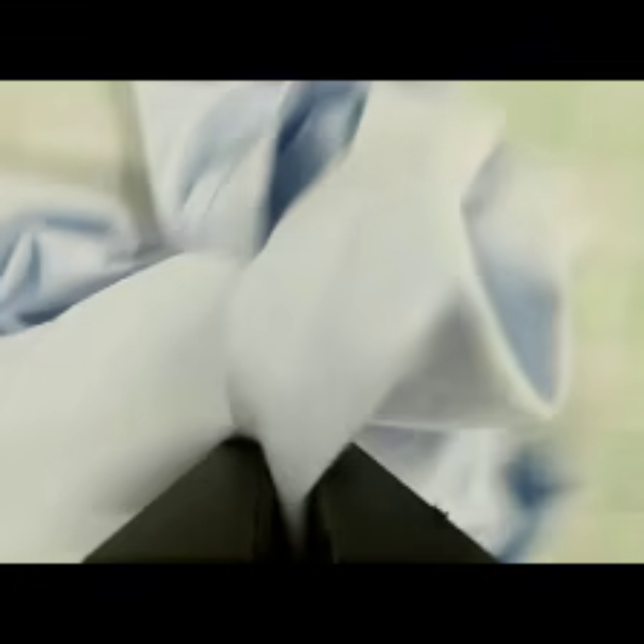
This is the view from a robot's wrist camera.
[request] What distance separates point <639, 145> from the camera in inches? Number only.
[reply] 12
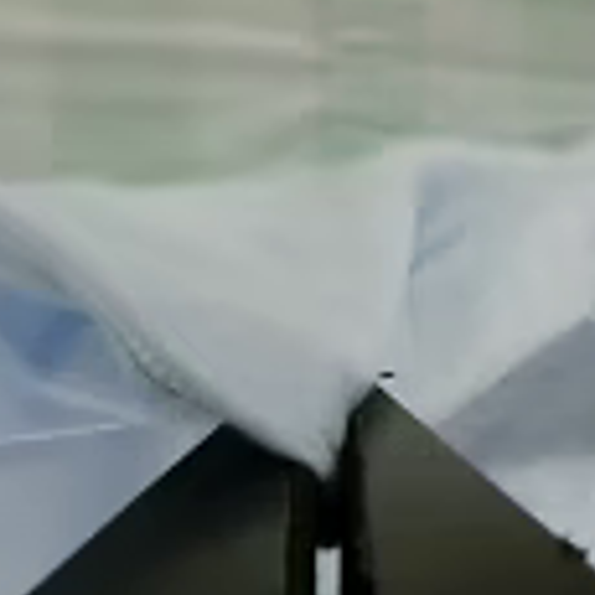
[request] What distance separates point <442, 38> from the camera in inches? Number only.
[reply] 14
